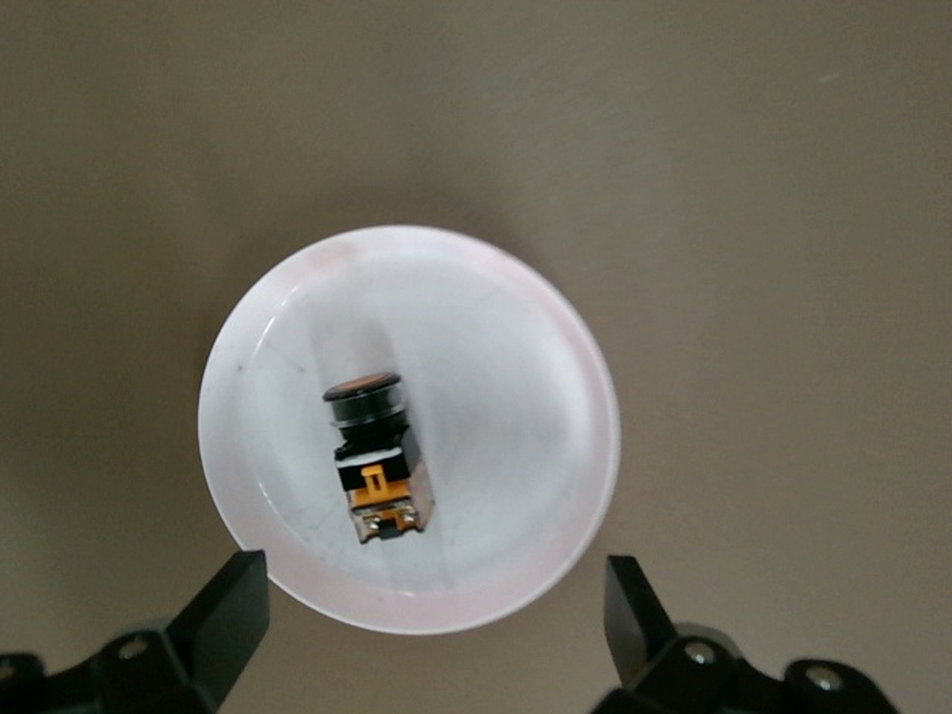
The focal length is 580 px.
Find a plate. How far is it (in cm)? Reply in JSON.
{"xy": [506, 372], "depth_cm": 25.8}
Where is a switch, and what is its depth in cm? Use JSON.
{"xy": [380, 461], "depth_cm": 23.1}
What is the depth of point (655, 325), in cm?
25.6
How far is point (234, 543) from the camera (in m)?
0.285
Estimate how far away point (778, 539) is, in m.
0.270
